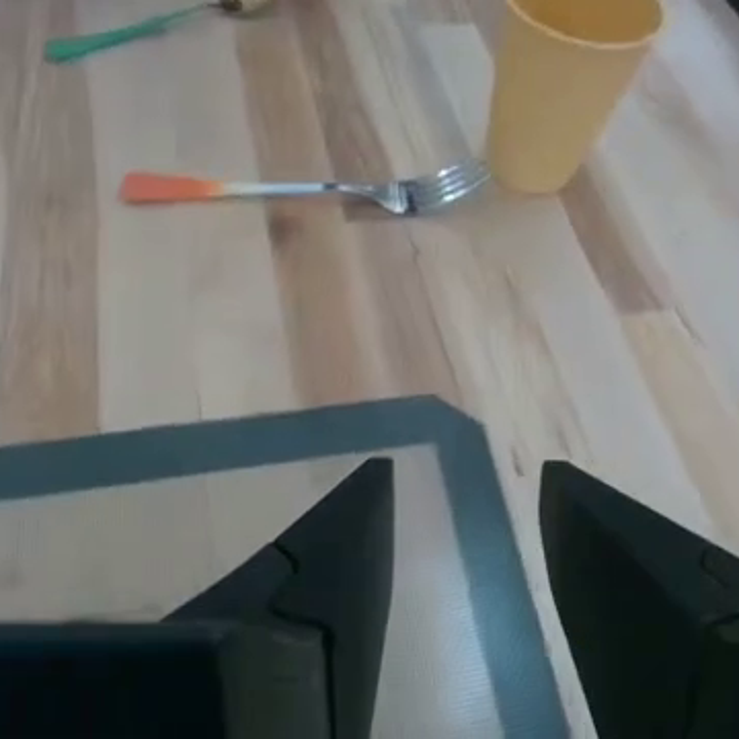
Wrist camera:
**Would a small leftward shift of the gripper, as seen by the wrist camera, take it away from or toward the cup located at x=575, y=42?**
away from

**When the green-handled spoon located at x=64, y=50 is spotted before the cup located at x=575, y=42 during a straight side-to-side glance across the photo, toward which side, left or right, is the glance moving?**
right

